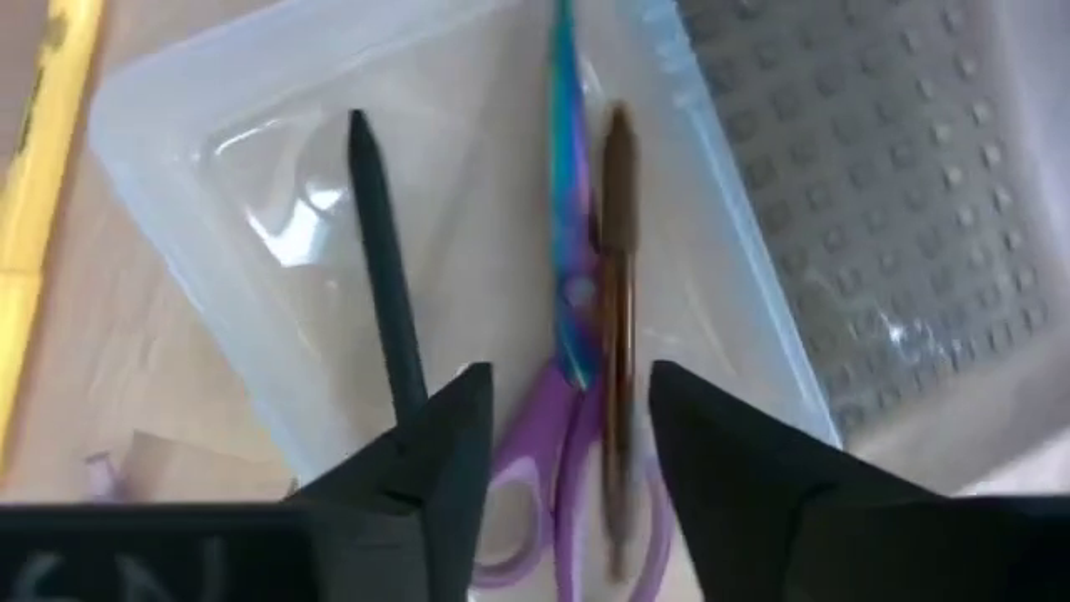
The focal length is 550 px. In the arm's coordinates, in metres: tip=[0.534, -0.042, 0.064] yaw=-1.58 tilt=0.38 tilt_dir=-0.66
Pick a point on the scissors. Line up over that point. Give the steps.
Scissors: at (555, 433)
Going straight down, the gripper lands at: (517, 347)
Offset right in the image: about 0.011 m
Offset up in the image: about -0.027 m
Image right, in the arm's axes = (cos(yaw), sin(yaw)) = (cos(-1.58), sin(-1.58)) = (-0.009, -1.000)
Image up, in the arm's axes = (-sin(yaw), cos(yaw)) = (1.000, -0.009)
Move = offset right * image right + offset up * image up = 0.011 * (-0.009, -1.000) + (-0.027) * (1.000, -0.009) = (-0.027, -0.011) m
Goal = tip + move = (0.534, -0.042) + (-0.027, -0.011) = (0.507, -0.053) m
Distance to move = sqrt((-0.027)^2 + (-0.011)^2) = 0.029 m
Lined up before moving (within 0.02 m)? 0.029 >= 0.02, so no
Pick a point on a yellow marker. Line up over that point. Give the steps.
Yellow marker: at (64, 59)
Going straight down, the gripper lands at: (517, 347)
Offset right in the image: about -0.120 m
Offset up in the image: about 0.078 m
Image right, in the arm's axes = (cos(yaw), sin(yaw)) = (cos(-1.58), sin(-1.58)) = (-0.009, -1.000)
Image up, in the arm's axes = (-sin(yaw), cos(yaw)) = (1.000, -0.009)
Move = offset right * image right + offset up * image up = -0.120 * (-0.009, -1.000) + 0.078 * (1.000, -0.009) = (0.079, 0.119) m
Goal = tip + move = (0.534, -0.042) + (0.079, 0.119) = (0.613, 0.077) m
Distance to move = sqrt(0.079^2 + 0.119^2) = 0.143 m
Lined up before moving (within 0.02 m)? 0.143 >= 0.02, so no
